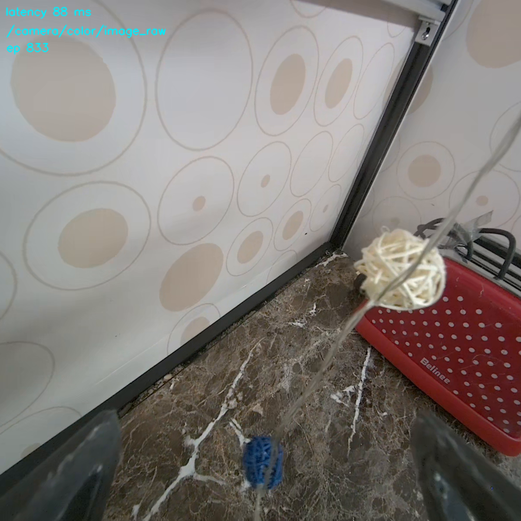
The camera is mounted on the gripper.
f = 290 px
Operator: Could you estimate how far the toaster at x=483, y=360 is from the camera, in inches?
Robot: about 14.8 inches
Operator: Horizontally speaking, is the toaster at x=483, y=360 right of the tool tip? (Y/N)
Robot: Y
